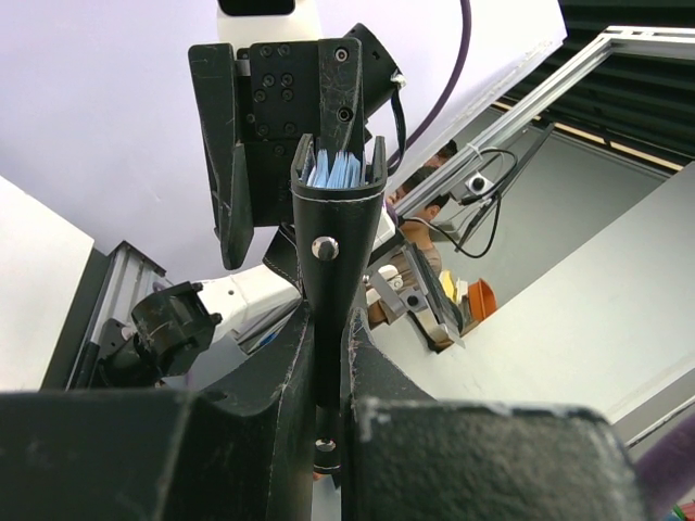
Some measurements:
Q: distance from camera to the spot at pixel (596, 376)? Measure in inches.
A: 83.5 in.
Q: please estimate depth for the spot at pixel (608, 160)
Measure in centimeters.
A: 306.7 cm.
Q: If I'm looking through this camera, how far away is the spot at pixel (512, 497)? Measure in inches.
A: 1.2 in.
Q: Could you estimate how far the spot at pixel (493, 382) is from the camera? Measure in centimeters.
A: 240.2 cm.
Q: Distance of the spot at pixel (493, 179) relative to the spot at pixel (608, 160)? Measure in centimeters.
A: 283.1 cm.
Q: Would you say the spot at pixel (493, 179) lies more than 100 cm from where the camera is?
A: No.
